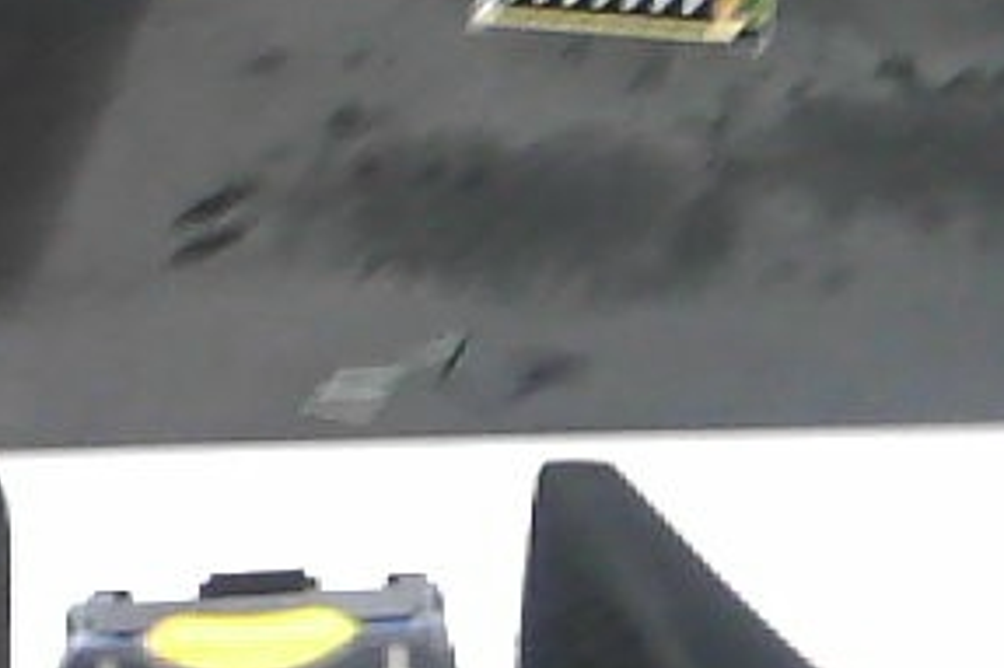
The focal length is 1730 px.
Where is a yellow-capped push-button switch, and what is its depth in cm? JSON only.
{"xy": [211, 645], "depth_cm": 11.2}
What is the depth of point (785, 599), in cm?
35.1
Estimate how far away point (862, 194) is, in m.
0.493
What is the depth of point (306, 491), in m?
0.392
